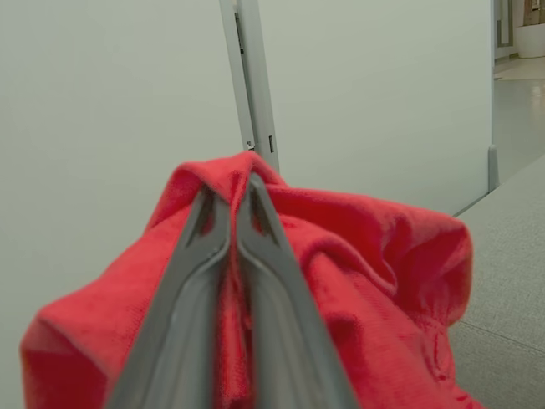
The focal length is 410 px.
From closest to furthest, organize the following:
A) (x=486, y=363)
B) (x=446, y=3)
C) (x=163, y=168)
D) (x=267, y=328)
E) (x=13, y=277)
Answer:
(x=267, y=328) → (x=486, y=363) → (x=13, y=277) → (x=163, y=168) → (x=446, y=3)

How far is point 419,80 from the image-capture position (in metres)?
1.091

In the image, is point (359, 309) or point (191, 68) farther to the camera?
point (191, 68)

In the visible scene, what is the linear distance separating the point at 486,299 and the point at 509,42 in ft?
16.976

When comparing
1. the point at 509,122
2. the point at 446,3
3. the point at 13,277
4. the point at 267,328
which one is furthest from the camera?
the point at 509,122

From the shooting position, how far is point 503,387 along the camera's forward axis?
0.474m

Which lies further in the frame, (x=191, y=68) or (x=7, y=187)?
(x=191, y=68)

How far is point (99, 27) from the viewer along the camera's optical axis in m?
0.550

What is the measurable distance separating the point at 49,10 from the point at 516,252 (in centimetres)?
69.8

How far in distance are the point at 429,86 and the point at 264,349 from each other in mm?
1186

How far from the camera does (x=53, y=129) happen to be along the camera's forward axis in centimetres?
53.7

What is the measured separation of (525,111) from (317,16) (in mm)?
2707

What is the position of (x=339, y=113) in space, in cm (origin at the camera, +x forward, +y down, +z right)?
(92.2, -20.3, 14.9)

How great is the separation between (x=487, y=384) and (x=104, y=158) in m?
0.561

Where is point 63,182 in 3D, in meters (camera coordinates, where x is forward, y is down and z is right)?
(0.561, -0.030, -0.302)

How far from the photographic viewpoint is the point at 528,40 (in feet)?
15.079

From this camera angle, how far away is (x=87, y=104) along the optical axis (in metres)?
0.562

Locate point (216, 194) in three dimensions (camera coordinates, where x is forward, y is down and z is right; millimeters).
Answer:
(95, -2, -13)

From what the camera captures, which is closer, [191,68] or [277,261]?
[277,261]

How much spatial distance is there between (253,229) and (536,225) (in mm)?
655

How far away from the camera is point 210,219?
0.294 feet

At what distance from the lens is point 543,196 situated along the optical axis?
0.717m

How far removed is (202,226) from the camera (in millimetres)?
88
